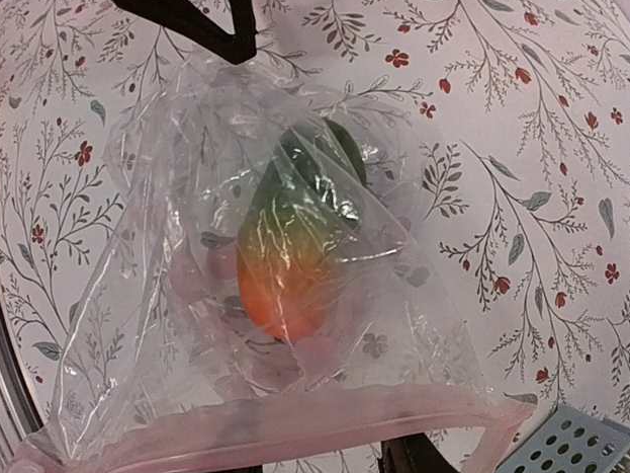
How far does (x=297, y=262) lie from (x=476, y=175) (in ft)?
0.438

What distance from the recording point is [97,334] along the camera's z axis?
8.23 inches

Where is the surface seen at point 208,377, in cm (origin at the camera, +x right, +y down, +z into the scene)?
(-6.7, 8.8, 19.8)

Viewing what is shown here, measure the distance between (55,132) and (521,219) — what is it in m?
0.372

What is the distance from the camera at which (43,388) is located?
20.6 centimetres

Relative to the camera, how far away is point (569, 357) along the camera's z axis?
19.6 cm

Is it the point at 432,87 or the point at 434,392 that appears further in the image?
the point at 432,87

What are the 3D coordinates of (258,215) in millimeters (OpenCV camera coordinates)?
(-30, -11, 181)

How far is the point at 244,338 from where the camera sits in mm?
199

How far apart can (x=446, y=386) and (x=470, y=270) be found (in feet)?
0.251

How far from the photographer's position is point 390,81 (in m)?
0.221

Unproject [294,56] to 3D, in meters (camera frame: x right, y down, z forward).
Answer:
(-0.015, -0.129, 0.225)

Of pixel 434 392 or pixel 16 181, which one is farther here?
pixel 16 181

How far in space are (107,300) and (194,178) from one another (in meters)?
0.107

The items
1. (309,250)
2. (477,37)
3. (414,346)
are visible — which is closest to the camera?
(309,250)

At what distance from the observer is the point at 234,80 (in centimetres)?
22.4

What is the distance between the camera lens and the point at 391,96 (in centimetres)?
22.0

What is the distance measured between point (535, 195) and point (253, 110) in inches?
8.08

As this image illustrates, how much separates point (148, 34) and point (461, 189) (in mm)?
275

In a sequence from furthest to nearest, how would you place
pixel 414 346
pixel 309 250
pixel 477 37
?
pixel 477 37 > pixel 414 346 > pixel 309 250

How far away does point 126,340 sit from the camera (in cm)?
20.6

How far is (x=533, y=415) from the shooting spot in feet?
0.634

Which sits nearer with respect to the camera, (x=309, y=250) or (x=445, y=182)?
(x=309, y=250)
